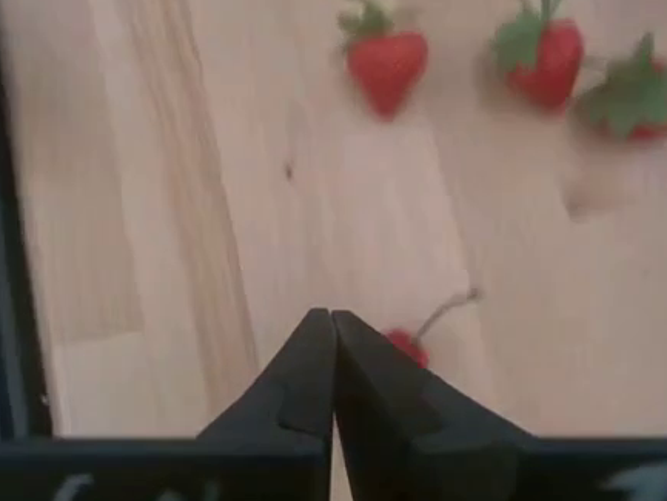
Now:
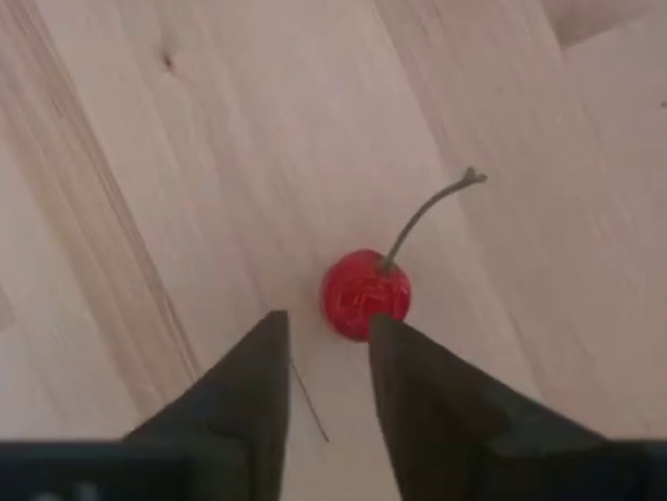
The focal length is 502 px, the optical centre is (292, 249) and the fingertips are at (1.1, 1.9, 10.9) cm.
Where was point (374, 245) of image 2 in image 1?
[408, 326]
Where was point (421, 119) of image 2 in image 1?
[457, 243]
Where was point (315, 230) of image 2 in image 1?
[366, 307]
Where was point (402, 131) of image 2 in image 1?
[442, 249]
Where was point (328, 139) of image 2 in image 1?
[388, 245]
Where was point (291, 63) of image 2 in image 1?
[373, 191]
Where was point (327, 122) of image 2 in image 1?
[390, 234]
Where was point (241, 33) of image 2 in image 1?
[342, 164]
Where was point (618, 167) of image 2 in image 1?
[598, 307]
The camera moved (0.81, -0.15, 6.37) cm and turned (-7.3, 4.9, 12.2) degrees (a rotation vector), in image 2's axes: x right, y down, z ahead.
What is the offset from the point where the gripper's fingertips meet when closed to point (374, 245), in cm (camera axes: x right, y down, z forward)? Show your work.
Match in image 1: (408, 326)
Lens distortion: small
With the camera's turn undone = (408, 326) rotated by (7.3, -4.9, -12.2) degrees = (370, 240)
Parallax in y = 240 - 245 = -5 px, too small to triangulate
Depth by eye: about 15.7 cm
Right of the camera = (x - centre x) * depth / focal length = (374 - 292) * 15.7 / 502 = 2.6 cm
Down from the camera = (y - centre y) * depth / focal length = (245 - 249) * 15.7 / 502 = -0.1 cm
From the fingertips = (right, down, depth) - fingertips = (2.6, -0.1, 15.7) - (1.1, 1.9, 10.9) = (1.5, -2.0, 4.8) cm
Between the fingers? no
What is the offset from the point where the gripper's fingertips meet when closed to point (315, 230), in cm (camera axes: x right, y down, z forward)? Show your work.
Match in image 1: (366, 307)
Lens distortion: small, but the shift is too small to rely on once the turn is undone
Depth by eye: about 15.7 cm
Right of the camera = (x - centre x) * depth / focal length = (315 - 292) * 15.7 / 502 = 0.7 cm
Down from the camera = (y - centre y) * depth / focal length = (230 - 249) * 15.7 / 502 = -0.6 cm
From the fingertips = (right, down, depth) - fingertips = (0.7, -0.6, 15.7) - (1.1, 1.9, 10.9) = (-0.4, -2.5, 4.8) cm
Between the fingers? no
